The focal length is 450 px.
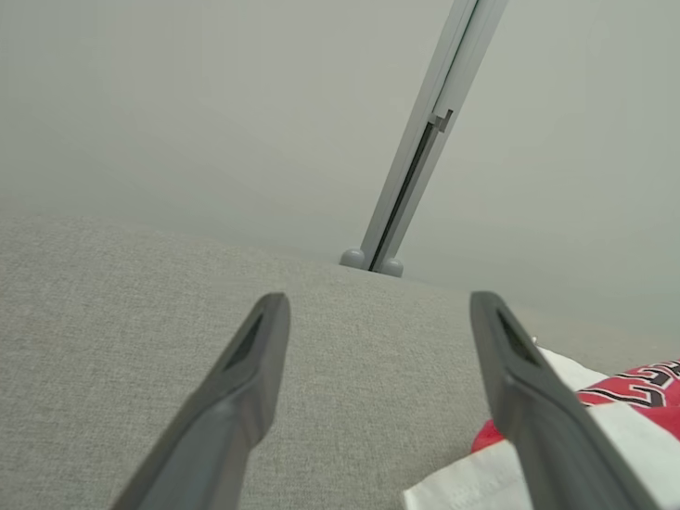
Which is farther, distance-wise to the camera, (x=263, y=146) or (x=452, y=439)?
(x=263, y=146)

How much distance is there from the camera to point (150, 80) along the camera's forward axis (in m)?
0.639

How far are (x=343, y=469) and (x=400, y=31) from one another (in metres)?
0.590

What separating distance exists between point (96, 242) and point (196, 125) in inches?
14.19

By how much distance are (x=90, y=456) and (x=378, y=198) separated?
1.998ft

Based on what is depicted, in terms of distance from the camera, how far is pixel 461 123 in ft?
2.313

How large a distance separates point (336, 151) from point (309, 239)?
0.515ft

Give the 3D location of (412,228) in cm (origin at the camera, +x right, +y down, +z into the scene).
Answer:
(12.7, -4.6, 78.8)

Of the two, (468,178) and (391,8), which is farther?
(468,178)

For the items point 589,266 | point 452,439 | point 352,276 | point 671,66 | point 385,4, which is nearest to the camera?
point 452,439

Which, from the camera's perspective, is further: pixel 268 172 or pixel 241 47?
pixel 268 172

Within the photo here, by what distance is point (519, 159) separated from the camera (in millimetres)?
741

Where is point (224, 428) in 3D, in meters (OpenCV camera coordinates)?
(-0.018, 0.028, 0.074)

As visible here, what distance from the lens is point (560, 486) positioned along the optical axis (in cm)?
6.0

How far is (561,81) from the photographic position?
0.682m

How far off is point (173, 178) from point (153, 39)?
18.7 cm

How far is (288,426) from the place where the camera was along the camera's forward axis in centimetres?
24.1

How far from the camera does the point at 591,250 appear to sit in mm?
838

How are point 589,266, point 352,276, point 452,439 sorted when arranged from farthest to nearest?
point 589,266 → point 352,276 → point 452,439

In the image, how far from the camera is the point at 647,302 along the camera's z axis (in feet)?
3.000

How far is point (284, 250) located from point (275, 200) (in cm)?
9.0

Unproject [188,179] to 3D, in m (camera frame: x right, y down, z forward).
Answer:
(-0.221, -0.111, 0.709)

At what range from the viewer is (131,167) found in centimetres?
69.3
